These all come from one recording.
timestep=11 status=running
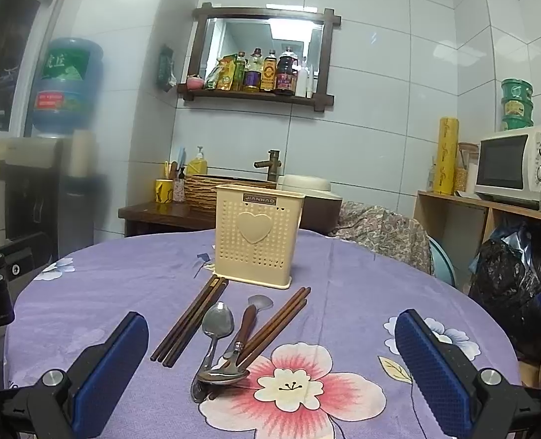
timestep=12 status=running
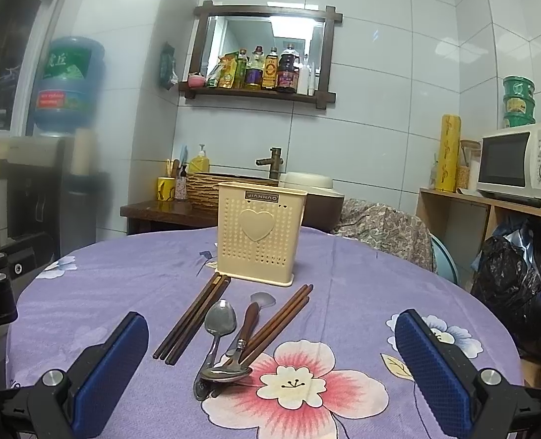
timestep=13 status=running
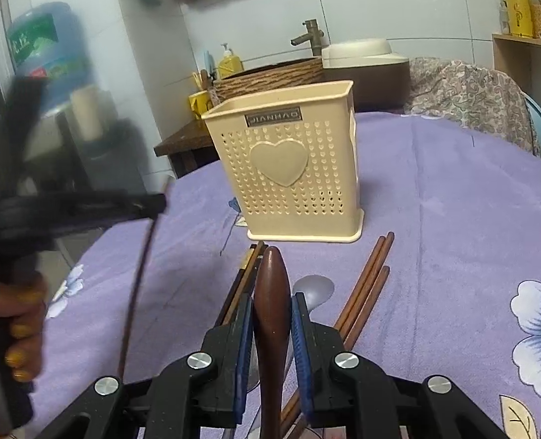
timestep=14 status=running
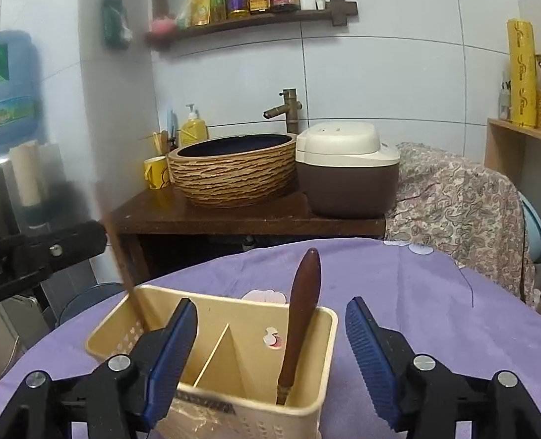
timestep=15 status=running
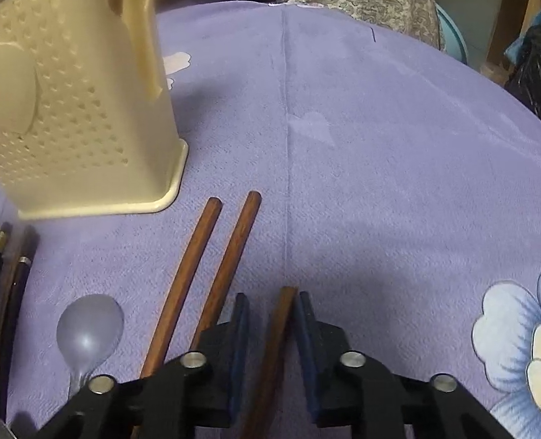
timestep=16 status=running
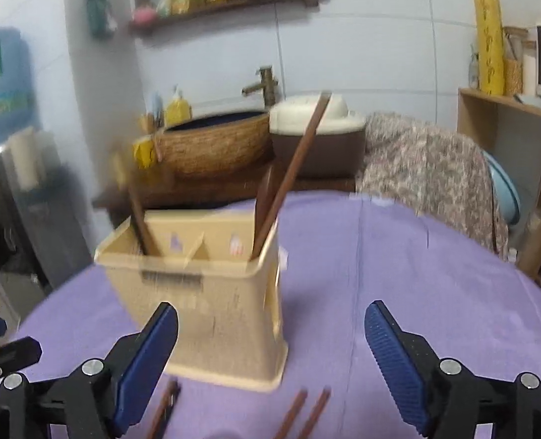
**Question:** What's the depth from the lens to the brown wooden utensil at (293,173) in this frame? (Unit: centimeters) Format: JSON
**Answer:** {"estimate_cm": 21}

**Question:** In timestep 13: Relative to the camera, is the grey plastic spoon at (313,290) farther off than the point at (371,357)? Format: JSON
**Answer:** {"estimate": true}

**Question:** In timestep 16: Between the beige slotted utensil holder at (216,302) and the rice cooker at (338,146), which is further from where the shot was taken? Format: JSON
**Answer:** {"estimate": "rice cooker"}

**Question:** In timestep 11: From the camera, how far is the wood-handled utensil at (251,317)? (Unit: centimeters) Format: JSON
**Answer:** {"estimate_cm": 36}

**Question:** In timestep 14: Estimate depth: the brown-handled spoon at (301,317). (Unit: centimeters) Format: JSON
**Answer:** {"estimate_cm": 16}

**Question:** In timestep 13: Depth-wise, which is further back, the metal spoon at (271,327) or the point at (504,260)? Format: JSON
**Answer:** {"estimate": "point at (504,260)"}

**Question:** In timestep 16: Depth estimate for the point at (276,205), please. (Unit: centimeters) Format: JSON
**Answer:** {"estimate_cm": 22}

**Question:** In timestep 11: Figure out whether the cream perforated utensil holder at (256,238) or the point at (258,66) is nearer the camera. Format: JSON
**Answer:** {"estimate": "cream perforated utensil holder at (256,238)"}

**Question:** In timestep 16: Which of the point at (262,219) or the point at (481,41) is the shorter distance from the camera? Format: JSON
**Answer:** {"estimate": "point at (262,219)"}

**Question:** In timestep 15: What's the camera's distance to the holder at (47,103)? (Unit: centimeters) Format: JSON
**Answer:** {"estimate_cm": 10}

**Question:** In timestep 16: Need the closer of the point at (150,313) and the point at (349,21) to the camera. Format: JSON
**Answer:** {"estimate": "point at (150,313)"}

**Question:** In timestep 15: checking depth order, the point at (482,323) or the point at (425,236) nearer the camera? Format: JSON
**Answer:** {"estimate": "point at (482,323)"}

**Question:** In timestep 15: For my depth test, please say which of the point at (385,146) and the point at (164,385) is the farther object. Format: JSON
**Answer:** {"estimate": "point at (385,146)"}

